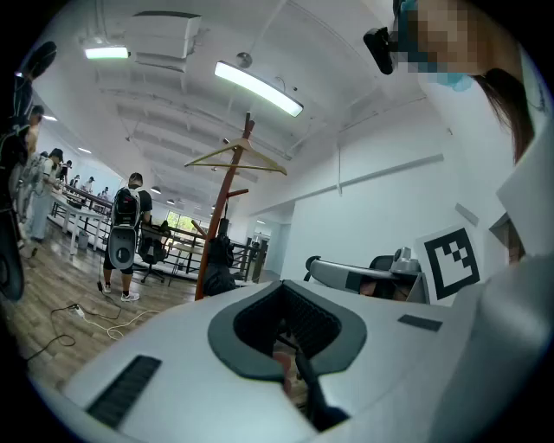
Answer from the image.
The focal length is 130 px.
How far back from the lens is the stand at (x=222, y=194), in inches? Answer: 18.6 inches
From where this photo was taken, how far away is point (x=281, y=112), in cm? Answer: 193.8 centimeters
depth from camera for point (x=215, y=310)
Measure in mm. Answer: 61 millimeters
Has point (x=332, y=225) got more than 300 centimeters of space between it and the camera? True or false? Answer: false
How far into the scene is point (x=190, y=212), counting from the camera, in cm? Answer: 458.4 centimeters
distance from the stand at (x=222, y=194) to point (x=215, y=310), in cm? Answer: 46.9 centimeters
